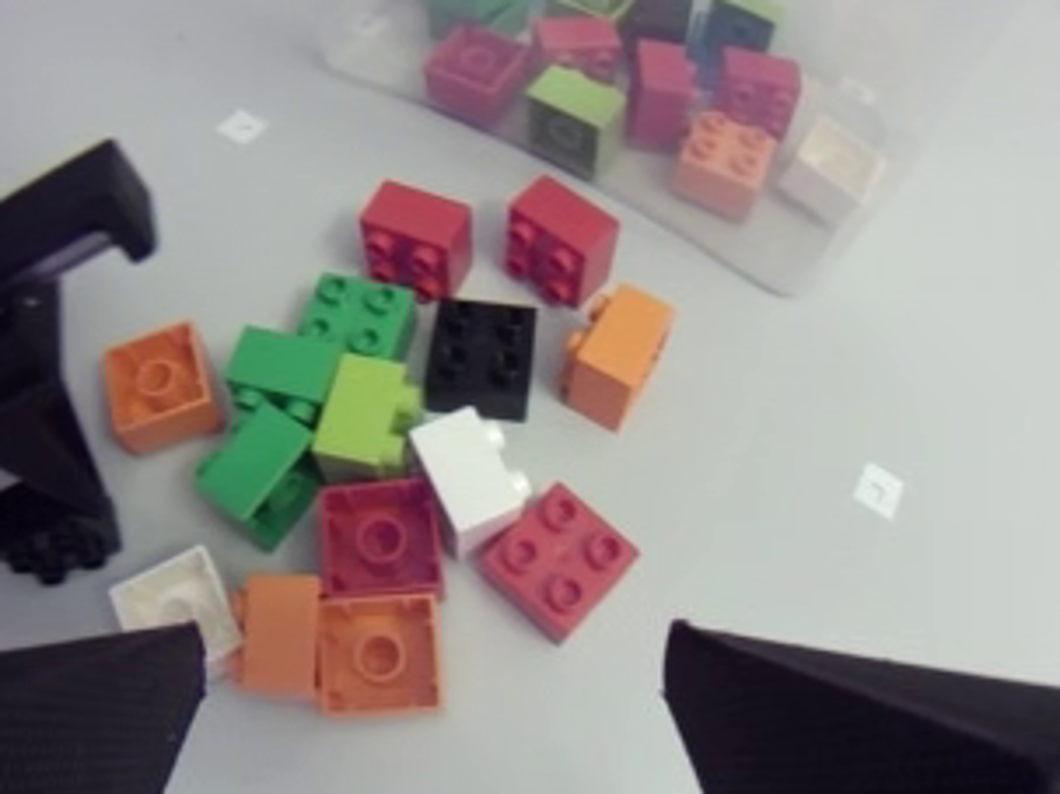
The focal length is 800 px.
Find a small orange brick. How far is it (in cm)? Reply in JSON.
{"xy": [729, 148], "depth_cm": 22.3}
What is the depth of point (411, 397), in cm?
22.4
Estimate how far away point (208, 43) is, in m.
0.338
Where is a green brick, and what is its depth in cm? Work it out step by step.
Location: (355, 320)
Edges: (308, 303), (410, 329)
Apparent size = √((410 - 308)² + (329 - 303)²) = 105 px
Actual size ≈ 3.4 cm
Depth = focal length × actual size / apparent size = 800 × 3.4 / 105 = 25.9 cm
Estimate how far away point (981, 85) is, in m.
0.323
